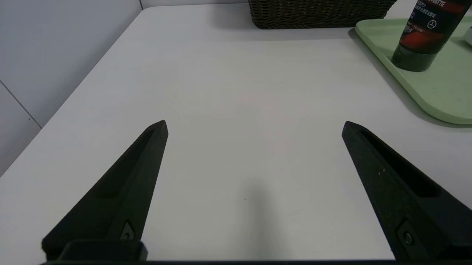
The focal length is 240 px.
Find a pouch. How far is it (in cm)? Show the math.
Location: (424, 35)
Opposite edges: (409, 17), (446, 41)
Size in pixels = √((446 - 409)² + (41 - 17)²) = 44 px
Physical size ≈ 5.3 cm
Depth = focal length × physical size / size in pixels = 240 × 5.3 / 44 = 28.9 cm
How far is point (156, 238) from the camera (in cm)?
17.5
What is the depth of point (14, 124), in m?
0.27
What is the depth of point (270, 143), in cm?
23.9
